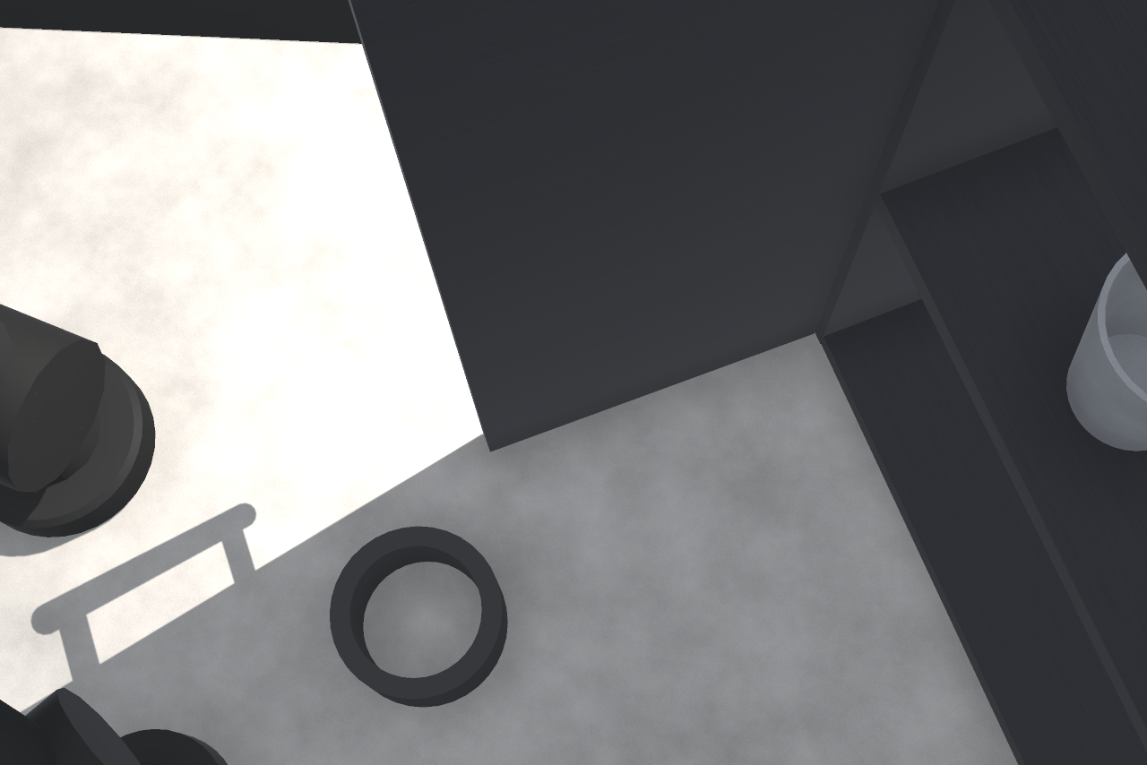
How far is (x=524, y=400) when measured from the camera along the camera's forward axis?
0.867 metres

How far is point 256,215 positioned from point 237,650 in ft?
0.939

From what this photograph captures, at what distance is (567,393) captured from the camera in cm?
88.5

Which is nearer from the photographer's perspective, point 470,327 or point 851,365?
point 470,327

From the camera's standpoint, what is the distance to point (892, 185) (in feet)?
2.425

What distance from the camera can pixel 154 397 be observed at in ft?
3.145

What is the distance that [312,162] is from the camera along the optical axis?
39.60 inches

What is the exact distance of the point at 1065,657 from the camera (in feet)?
2.888

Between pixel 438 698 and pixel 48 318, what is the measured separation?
363 millimetres

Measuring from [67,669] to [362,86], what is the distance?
424mm

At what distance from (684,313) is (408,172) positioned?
0.297 m

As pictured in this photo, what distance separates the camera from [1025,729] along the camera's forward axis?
2.849 feet

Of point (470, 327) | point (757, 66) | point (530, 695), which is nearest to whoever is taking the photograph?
point (757, 66)

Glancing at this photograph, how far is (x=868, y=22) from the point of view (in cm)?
58.2

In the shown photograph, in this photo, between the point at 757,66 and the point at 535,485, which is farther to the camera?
the point at 535,485

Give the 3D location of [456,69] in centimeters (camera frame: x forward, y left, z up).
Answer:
(50.4, 3.9, 10.5)

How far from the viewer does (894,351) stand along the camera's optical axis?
37.01 inches

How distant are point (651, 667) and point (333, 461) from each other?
0.770 feet

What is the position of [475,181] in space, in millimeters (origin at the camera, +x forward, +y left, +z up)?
(586, 38, 78)

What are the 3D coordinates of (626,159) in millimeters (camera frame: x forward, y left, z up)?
(617, -22, 91)

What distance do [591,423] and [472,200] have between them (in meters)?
0.363

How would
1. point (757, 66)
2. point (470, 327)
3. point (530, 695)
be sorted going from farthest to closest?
point (530, 695), point (470, 327), point (757, 66)
